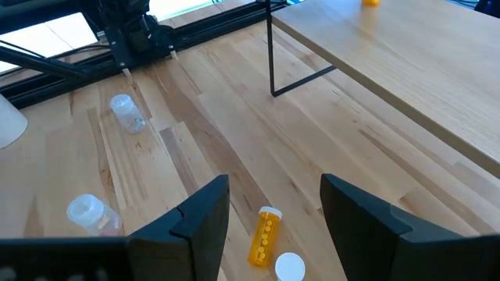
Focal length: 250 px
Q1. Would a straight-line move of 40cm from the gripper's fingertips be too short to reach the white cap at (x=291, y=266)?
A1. no

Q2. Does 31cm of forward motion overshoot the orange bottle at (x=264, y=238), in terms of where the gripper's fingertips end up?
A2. yes

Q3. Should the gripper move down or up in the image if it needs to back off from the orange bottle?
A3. up

